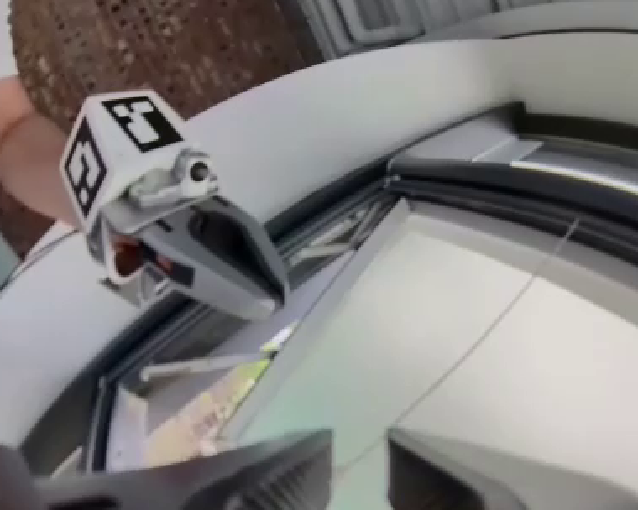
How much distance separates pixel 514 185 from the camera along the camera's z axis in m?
0.311

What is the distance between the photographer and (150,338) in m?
0.436

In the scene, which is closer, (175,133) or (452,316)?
(175,133)

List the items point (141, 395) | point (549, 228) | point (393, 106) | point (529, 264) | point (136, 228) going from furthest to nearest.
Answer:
point (393, 106) > point (141, 395) > point (529, 264) > point (549, 228) > point (136, 228)

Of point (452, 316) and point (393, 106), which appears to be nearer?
point (452, 316)

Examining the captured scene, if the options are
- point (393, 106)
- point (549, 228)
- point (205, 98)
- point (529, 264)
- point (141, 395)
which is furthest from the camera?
point (205, 98)

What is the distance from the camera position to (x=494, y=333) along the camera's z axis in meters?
0.311

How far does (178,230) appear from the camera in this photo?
16.6 cm

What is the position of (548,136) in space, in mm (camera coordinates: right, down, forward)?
(797, -480, 686)

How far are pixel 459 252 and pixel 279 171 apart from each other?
1.288 ft

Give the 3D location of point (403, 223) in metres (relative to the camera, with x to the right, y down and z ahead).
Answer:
(0.200, -0.079, 0.588)

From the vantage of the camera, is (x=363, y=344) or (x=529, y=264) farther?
(x=363, y=344)

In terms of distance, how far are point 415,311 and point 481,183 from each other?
0.250 meters

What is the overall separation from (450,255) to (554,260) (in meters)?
0.189

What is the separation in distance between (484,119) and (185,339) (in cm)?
100.8

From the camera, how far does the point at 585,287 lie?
246 mm

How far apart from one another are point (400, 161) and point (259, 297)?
493 millimetres

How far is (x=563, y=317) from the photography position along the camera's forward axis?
0.250 m

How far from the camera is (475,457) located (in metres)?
0.057

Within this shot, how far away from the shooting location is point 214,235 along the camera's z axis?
0.206 meters

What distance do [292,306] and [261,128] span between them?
1.252 ft

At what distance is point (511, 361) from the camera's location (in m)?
0.269

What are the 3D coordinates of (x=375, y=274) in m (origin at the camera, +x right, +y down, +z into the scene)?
(0.127, 0.042, 0.564)
